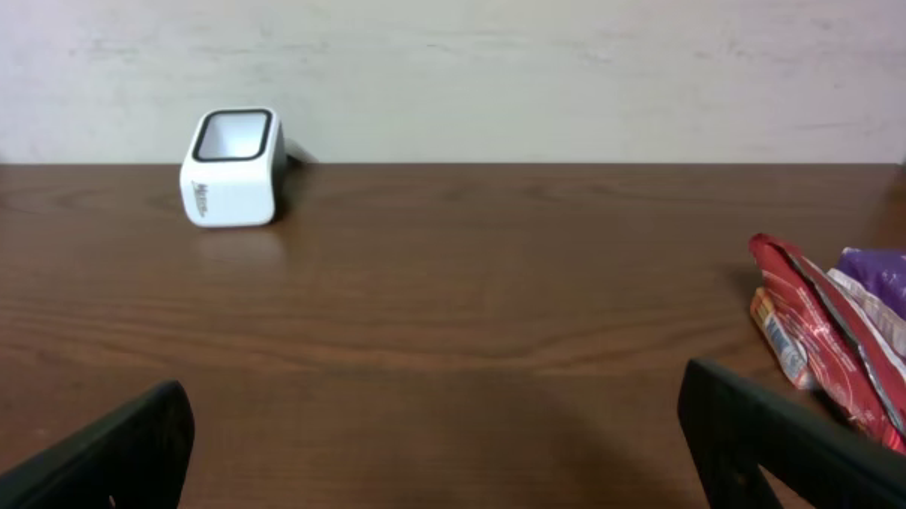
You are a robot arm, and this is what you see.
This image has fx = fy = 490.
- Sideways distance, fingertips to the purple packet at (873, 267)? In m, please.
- right by 0.303 metres
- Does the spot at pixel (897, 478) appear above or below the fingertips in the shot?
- below
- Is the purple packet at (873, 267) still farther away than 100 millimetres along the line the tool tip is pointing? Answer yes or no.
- yes
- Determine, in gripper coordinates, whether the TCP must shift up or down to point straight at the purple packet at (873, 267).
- down
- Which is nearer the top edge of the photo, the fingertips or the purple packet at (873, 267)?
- the purple packet at (873, 267)
